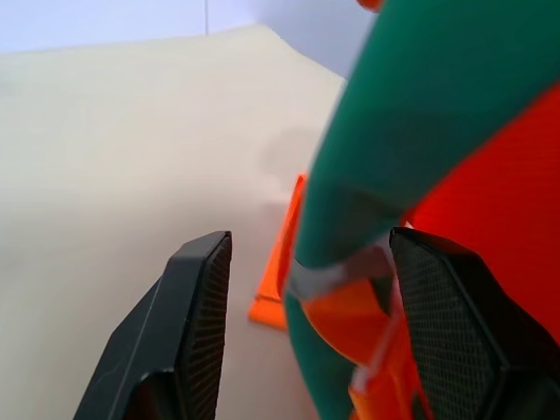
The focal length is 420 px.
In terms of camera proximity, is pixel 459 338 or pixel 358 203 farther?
pixel 358 203

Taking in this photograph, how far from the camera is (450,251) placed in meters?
0.078

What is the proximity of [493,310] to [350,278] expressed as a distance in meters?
0.046

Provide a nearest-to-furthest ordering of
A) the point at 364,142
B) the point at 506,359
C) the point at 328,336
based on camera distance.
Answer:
the point at 506,359 → the point at 364,142 → the point at 328,336

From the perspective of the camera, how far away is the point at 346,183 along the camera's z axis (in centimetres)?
8.7

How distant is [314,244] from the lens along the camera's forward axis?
103mm

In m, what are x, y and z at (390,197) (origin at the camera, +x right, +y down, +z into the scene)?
(0.024, -0.003, 0.092)

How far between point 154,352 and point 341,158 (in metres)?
0.050

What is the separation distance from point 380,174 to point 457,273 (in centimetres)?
2.5

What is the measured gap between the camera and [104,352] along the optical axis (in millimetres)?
63

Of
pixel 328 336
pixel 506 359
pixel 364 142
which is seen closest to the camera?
pixel 506 359

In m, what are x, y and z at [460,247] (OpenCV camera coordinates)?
(0.035, 0.007, 0.081)

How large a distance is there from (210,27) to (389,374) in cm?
60.0

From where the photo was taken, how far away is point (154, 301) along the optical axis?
2.71 inches

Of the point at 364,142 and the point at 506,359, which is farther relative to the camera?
the point at 364,142

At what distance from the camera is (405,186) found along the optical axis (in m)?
0.089

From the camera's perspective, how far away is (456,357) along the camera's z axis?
68 millimetres

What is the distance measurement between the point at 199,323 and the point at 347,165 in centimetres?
4.2

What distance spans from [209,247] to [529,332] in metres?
0.057

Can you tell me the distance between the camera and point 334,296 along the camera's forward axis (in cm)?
11.1

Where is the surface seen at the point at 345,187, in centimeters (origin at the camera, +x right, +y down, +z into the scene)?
(1.4, -0.5, 8.9)

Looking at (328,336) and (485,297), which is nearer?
(485,297)

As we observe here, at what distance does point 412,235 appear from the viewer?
0.087 m
